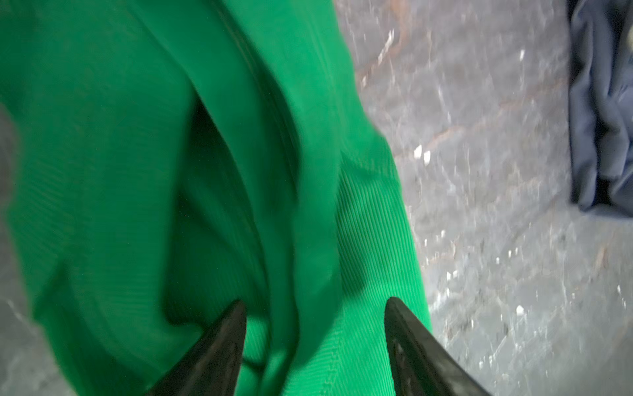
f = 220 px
As far as I can tell, pixel 144,44 is 0.074 meters from the camera.
The z-distance from the camera to pixel 365,280 is 0.114 meters.
For pixel 573,76 versus pixel 255,251, the deeper object is pixel 573,76.
As far as I can tell, pixel 220,189 is 0.092 meters from the camera.
The camera sees pixel 529,332 at a depth of 0.176 meters.
The depth of pixel 438,166 is 0.134 meters.
A string stretched from pixel 220,189 to pixel 144,44 would measure 0.052 meters.
